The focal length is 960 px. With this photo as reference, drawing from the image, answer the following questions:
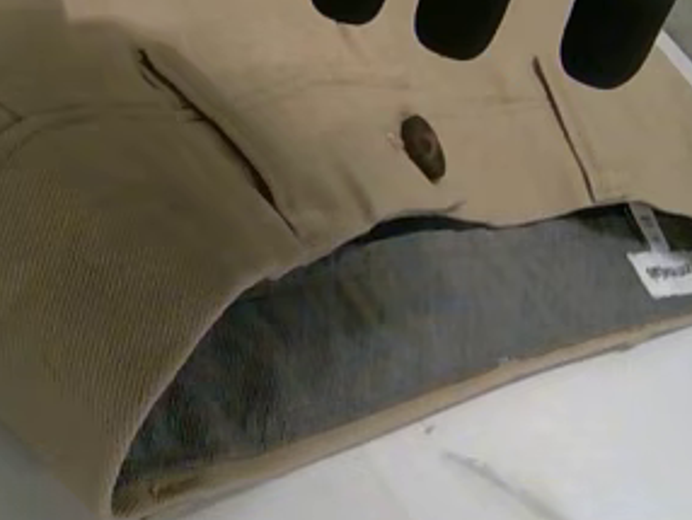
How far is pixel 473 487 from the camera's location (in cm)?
20.9

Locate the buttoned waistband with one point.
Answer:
[47,235]

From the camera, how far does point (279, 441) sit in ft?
0.555

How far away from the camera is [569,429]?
0.817ft

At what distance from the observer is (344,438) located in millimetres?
185

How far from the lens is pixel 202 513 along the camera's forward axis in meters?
0.156

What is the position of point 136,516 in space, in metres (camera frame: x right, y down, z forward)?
(-0.031, 0.038, 0.139)

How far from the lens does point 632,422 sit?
27.4 cm

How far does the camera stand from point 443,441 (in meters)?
0.211

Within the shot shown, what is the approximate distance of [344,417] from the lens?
0.185 m
